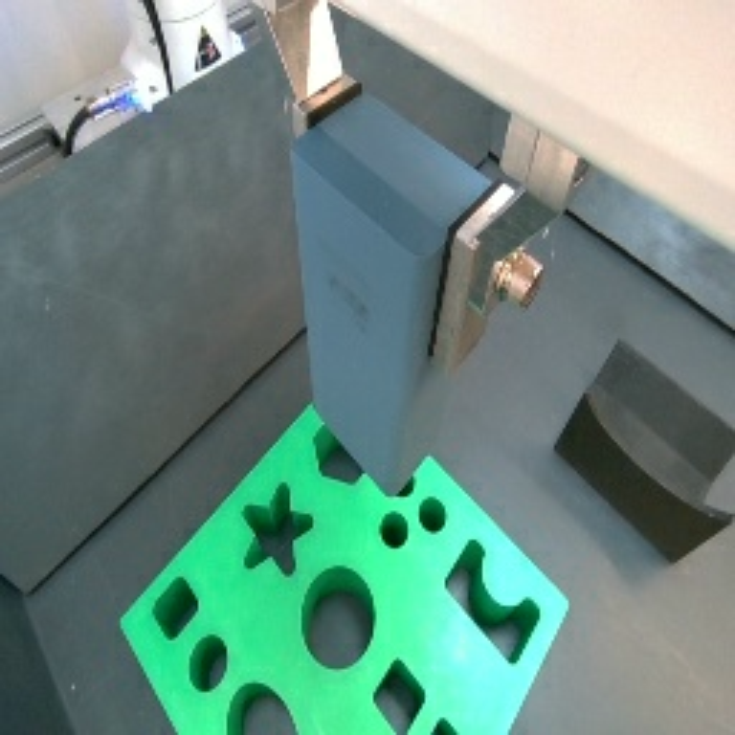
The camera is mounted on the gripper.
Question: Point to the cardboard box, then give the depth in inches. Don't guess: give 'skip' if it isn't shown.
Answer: skip

Question: Give the pixel coordinates of the green board. Don't guess: give 'skip' if it isn't shown.
Answer: 259,618

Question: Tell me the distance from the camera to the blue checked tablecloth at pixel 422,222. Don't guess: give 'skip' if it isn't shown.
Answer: skip

